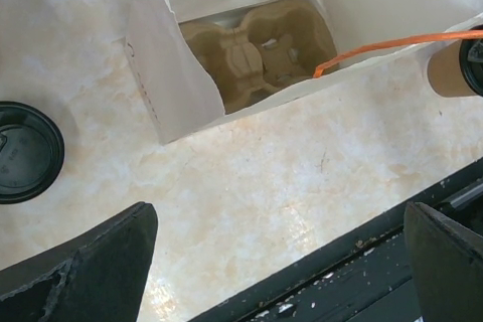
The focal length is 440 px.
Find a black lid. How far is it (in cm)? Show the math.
Pixel: (3, 141)
Edge pixels: (4, 102), (4, 203)
Apparent size = 203 − 102 = 101 px
Physical size ≈ 9.2 cm
Distance = focal length × physical size / apparent size = 440 × 9.2 / 101 = 40.1 cm
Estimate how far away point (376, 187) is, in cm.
56.4
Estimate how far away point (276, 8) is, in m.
0.48
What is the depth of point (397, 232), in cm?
57.2
